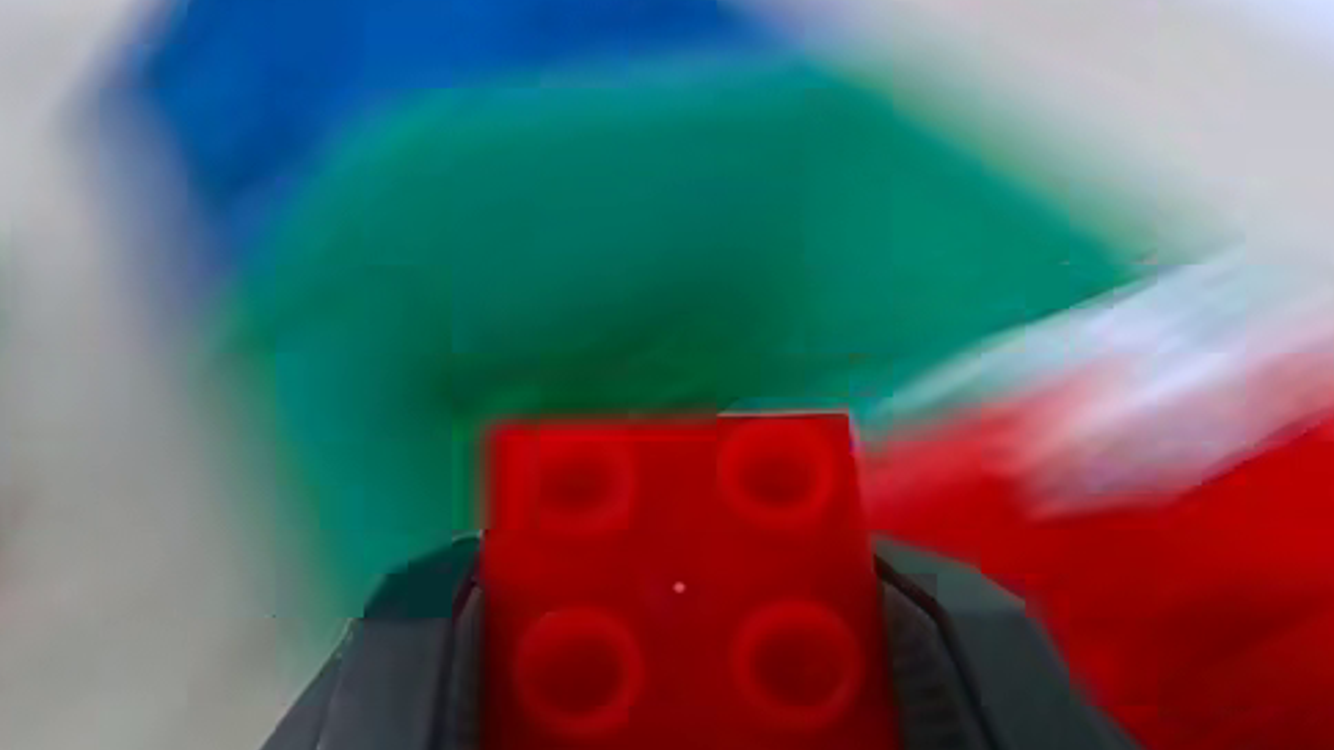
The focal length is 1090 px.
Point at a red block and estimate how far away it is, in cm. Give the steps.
Location: (679, 588)
Edge pixels: (486, 605), (877, 605)
Span in pixels = 877 - 486 = 391 px
Physical span ~ 3.0 cm
Depth = focal length * physical span / span in pixels = 1090 * 3.0 / 391 = 8.4 cm
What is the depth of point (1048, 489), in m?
0.18
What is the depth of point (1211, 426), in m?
0.19
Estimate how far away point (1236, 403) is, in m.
0.20
